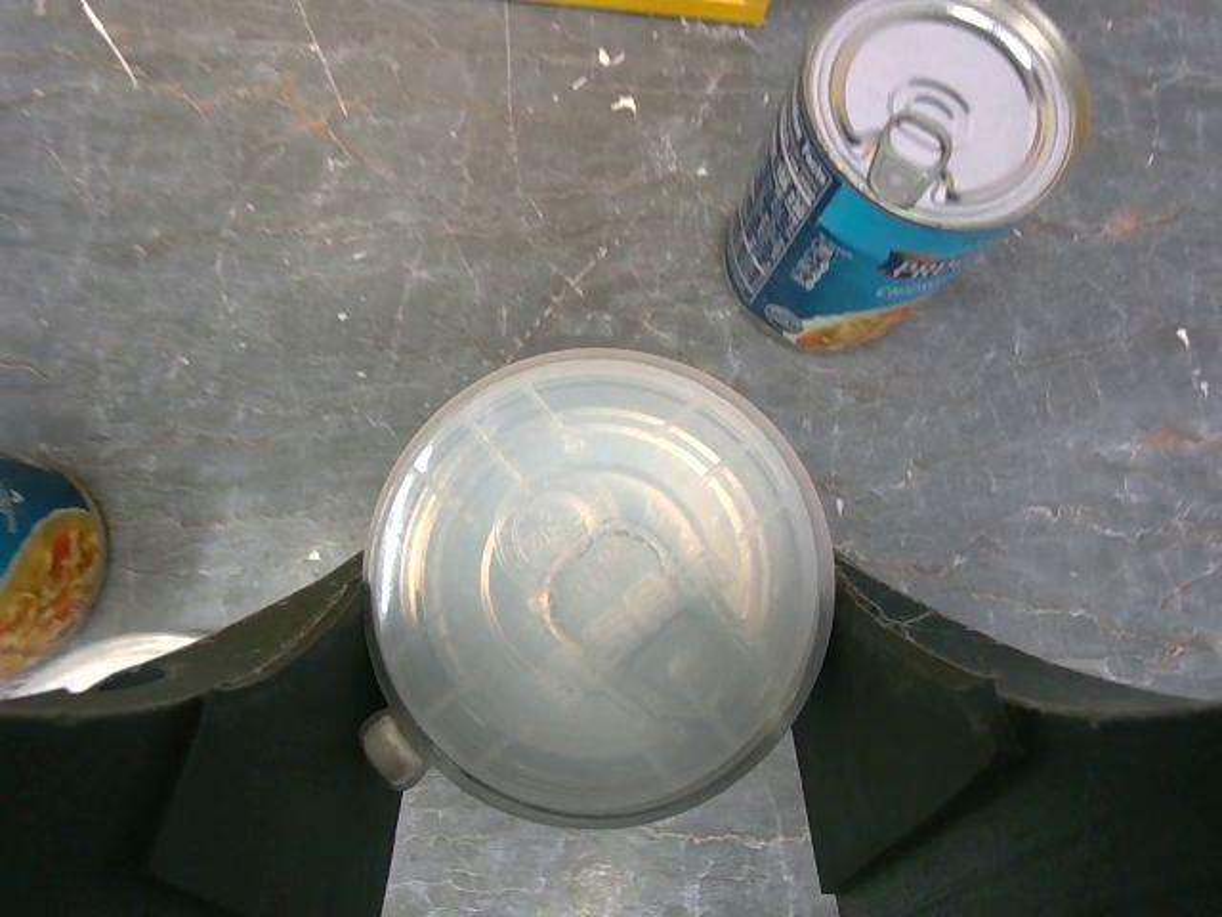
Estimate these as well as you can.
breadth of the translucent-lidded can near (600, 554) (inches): 2.6
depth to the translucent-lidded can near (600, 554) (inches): 4.0
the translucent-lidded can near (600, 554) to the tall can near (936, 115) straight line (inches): 7.3
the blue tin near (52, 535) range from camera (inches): 9.7
